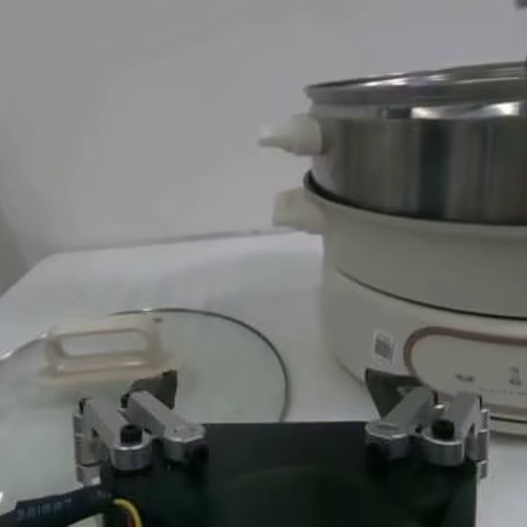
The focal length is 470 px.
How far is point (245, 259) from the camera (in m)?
0.642
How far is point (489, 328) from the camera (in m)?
0.271
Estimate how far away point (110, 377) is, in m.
0.368
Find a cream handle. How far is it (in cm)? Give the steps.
Pixel: (133, 324)
Endpoints: (45, 349), (159, 338)
Size in pixels = √((159 − 45)² + (349 − 338)²) = 115 px
True size ≈ 9.1 cm
Depth = focal length × true size / size in pixels = 470 × 9.1 / 115 = 37.2 cm
